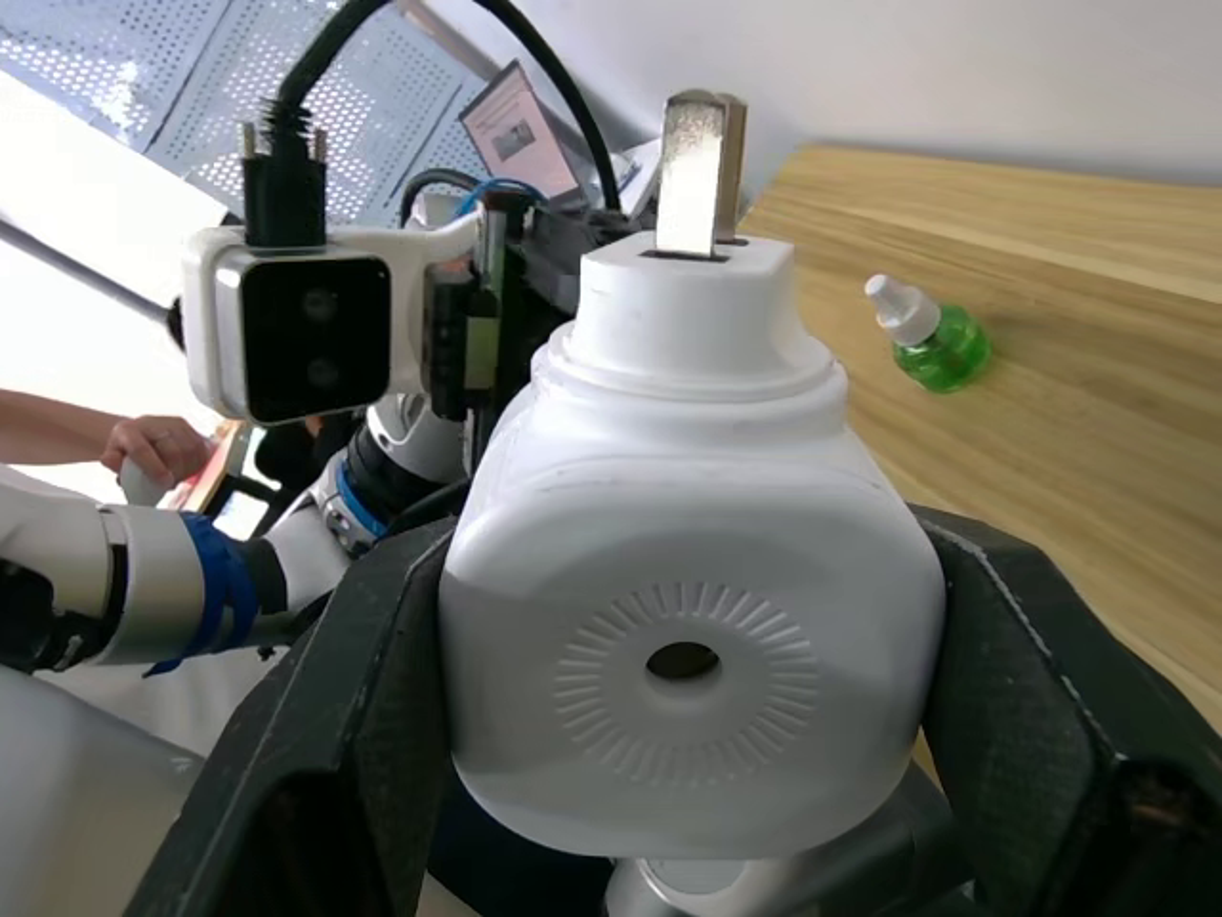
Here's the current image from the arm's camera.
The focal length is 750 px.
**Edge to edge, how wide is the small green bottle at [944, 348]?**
The span of the small green bottle at [944, 348] from edge to edge is 3.8 cm.

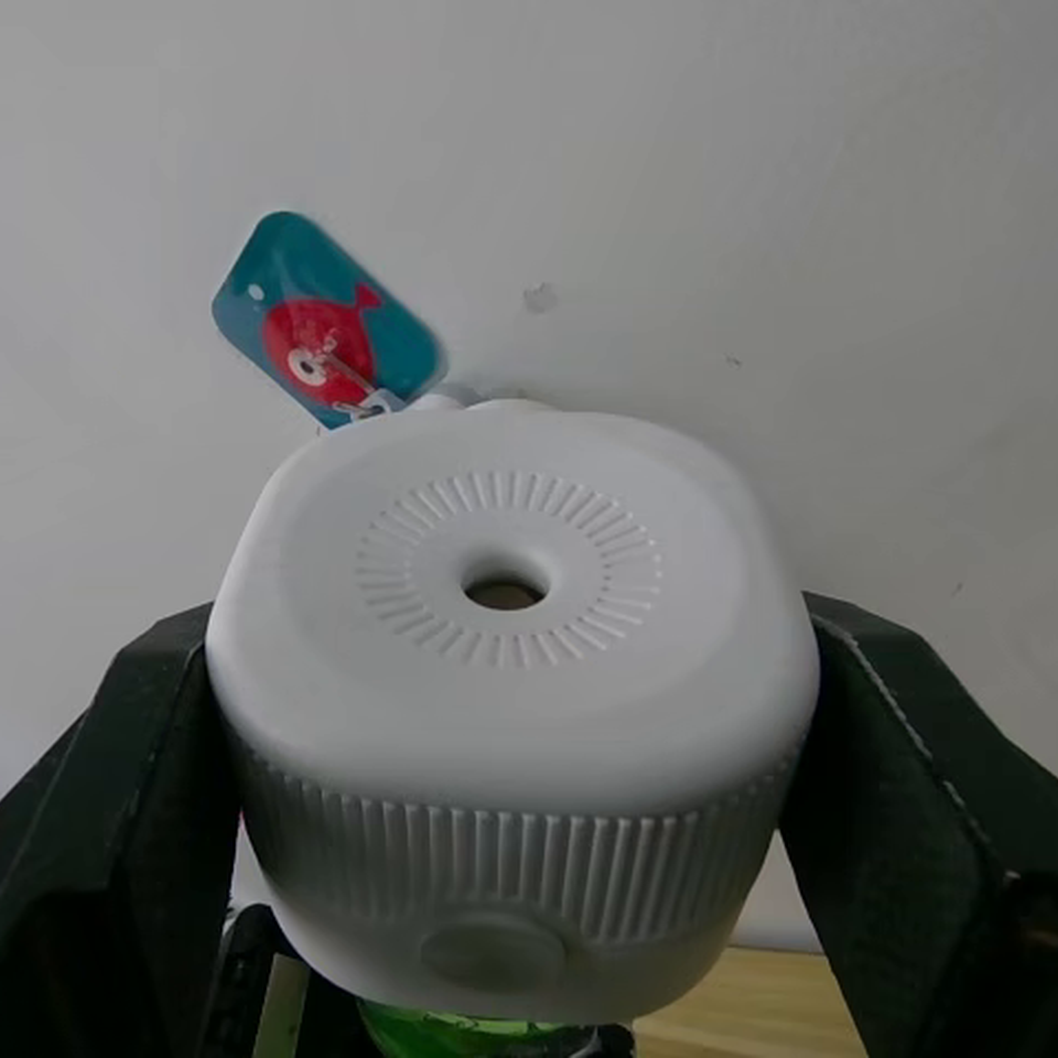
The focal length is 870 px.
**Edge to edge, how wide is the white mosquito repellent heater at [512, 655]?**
The span of the white mosquito repellent heater at [512, 655] from edge to edge is 4.8 cm.

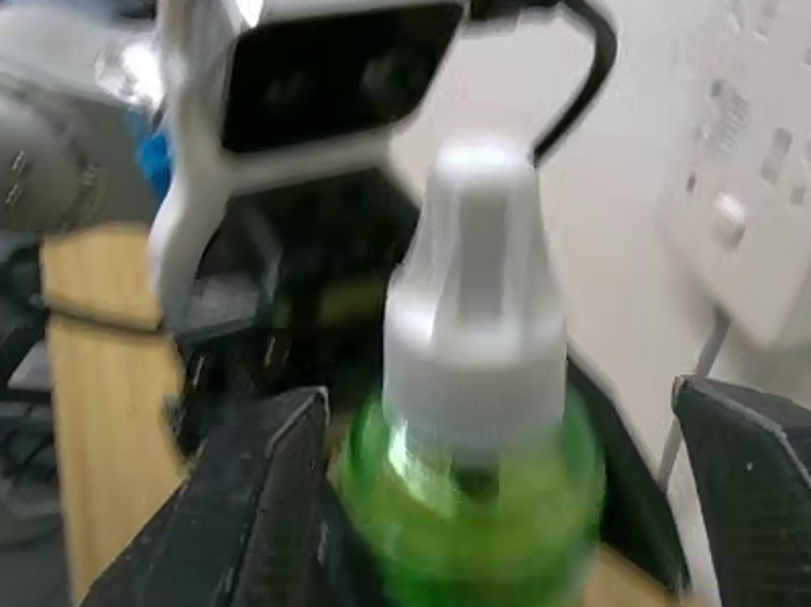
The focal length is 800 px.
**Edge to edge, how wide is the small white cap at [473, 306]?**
The span of the small white cap at [473, 306] from edge to edge is 2.2 cm.

